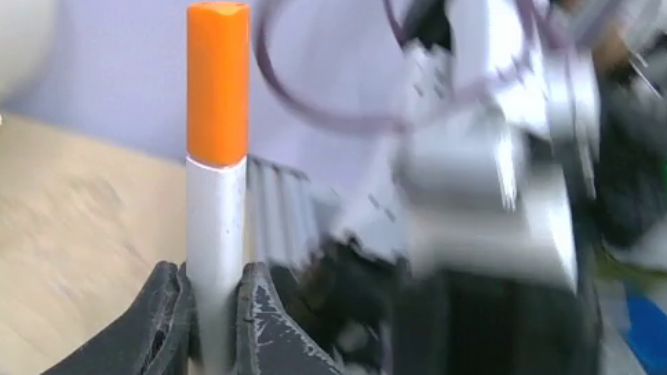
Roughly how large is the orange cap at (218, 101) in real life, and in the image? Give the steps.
Actual size ~ 3.2 cm
Edges: (218, 2), (218, 166)
Size in pixels = 166 - 2 = 164 px
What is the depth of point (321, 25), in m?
0.730
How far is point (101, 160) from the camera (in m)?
0.730
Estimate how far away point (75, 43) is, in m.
0.733
